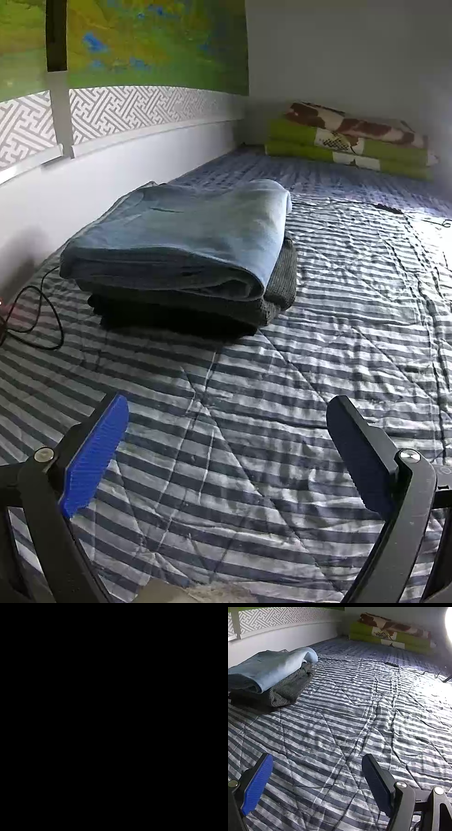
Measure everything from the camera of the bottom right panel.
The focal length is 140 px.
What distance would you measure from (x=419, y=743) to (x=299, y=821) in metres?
0.290

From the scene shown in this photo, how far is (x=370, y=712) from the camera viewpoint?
0.369 metres

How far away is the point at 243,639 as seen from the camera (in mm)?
545

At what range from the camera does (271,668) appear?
30.4 centimetres

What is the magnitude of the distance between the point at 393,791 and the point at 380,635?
1.485 m

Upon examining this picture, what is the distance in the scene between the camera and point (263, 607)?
0.517m

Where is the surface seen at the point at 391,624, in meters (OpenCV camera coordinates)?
(0.557, -0.920, 1.109)

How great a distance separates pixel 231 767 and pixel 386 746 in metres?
0.330

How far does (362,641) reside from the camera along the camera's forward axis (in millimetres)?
1280

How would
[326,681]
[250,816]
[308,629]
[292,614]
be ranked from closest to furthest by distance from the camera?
[250,816]
[326,681]
[292,614]
[308,629]

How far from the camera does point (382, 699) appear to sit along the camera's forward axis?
421mm

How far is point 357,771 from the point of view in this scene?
239 millimetres

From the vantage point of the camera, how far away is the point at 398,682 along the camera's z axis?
1.678ft

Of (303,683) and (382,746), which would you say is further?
(303,683)

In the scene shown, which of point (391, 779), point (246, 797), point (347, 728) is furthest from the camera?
point (347, 728)

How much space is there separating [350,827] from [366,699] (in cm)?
34.5

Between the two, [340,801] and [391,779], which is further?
[340,801]

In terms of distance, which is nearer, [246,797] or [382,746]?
[246,797]

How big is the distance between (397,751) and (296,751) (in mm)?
210

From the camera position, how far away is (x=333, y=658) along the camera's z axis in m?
0.732

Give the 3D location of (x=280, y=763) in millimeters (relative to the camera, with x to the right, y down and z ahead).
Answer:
(-110, 87, 242)

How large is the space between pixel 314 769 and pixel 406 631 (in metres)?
1.459

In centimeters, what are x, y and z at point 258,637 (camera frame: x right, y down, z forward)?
(-46.7, -49.3, 63.4)
